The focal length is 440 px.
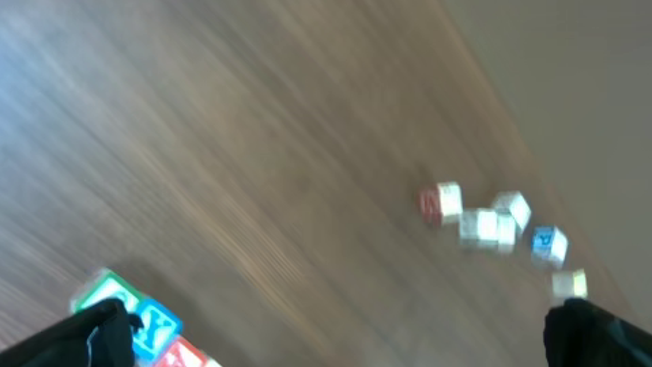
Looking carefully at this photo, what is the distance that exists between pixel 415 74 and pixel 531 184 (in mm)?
230

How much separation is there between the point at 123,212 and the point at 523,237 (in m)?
0.458

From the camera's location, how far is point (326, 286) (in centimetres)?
39.2

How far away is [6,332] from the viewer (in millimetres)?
275

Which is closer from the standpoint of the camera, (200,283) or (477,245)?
(200,283)

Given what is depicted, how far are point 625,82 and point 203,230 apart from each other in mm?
434

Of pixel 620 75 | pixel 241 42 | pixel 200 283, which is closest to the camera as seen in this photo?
pixel 200 283

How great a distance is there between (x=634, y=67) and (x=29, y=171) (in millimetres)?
523

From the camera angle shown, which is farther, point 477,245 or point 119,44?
point 477,245

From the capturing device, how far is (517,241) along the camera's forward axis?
0.542 metres

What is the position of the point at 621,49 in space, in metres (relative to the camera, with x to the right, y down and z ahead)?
(0.291, -0.132, 0.413)

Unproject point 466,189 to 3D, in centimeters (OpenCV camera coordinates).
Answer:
(16.1, 0.7, 50.0)

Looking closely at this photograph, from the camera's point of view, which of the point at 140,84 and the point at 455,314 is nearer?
the point at 140,84

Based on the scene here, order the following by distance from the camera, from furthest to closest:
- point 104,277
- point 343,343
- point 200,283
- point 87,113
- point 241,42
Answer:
1. point 343,343
2. point 241,42
3. point 200,283
4. point 87,113
5. point 104,277

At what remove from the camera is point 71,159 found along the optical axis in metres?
0.299

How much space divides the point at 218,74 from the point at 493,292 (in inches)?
15.20

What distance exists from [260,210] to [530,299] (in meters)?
0.378

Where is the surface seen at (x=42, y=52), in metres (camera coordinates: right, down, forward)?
(-0.187, -0.087, 0.295)

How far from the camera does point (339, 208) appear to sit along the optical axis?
0.407 m

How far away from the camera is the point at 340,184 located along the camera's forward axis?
0.411 meters

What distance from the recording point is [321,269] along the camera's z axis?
0.392 meters

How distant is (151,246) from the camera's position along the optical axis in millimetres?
320

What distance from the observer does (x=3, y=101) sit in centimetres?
28.2
